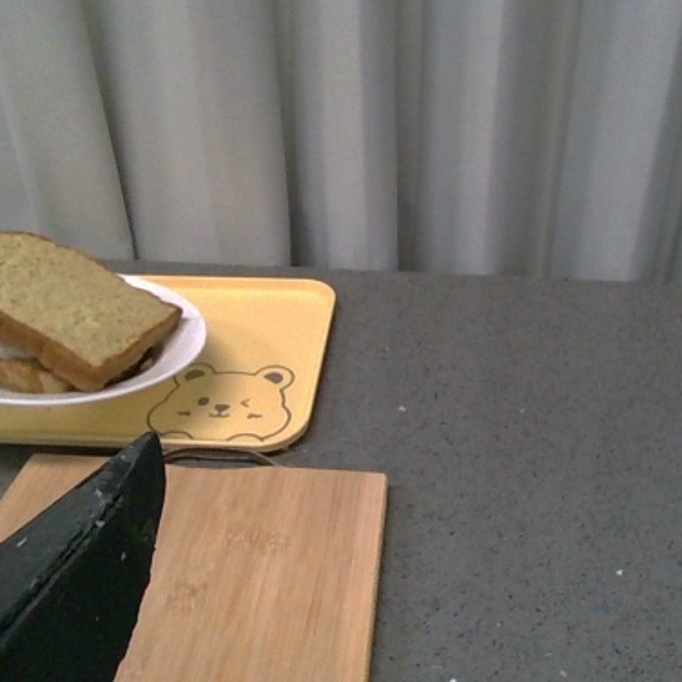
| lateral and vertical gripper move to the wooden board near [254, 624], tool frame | left by 7.7 centimetres; down by 26.5 centimetres |
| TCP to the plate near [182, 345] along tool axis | 35.1 centimetres |
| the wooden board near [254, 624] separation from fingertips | 31.8 centimetres |
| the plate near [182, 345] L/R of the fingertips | left |
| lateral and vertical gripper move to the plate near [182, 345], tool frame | left by 15.6 centimetres; down by 22.3 centimetres |
